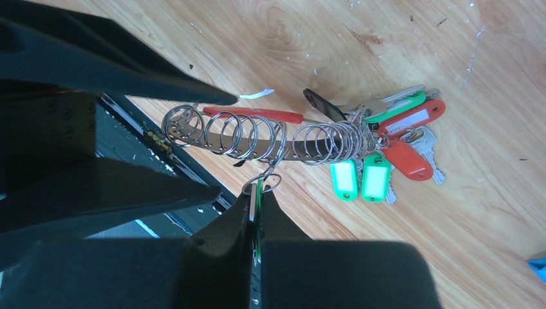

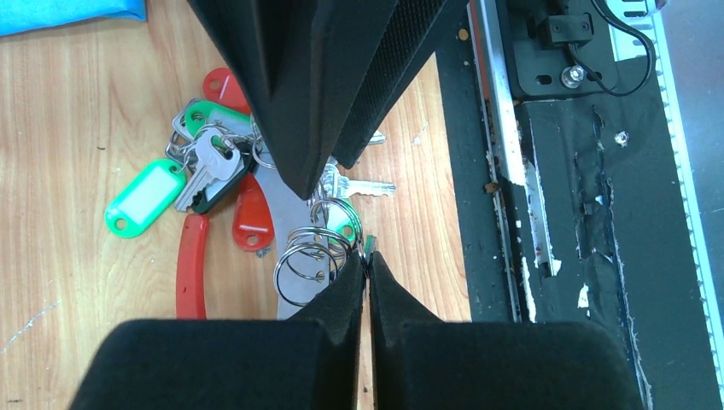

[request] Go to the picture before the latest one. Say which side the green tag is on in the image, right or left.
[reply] Right
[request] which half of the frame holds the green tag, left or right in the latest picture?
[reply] Left
